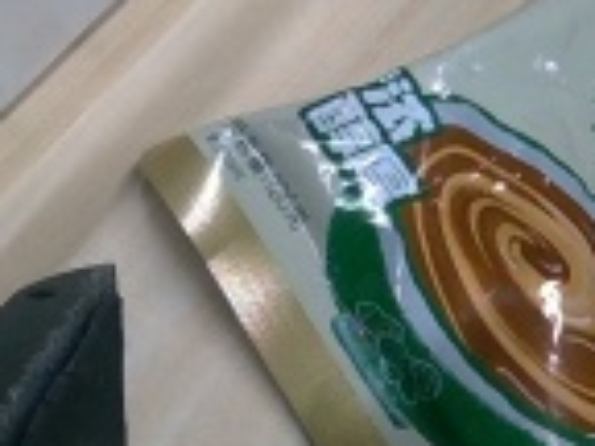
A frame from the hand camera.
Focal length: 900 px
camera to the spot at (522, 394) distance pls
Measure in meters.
0.145
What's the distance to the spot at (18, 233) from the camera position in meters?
0.166
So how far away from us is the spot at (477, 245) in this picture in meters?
0.154
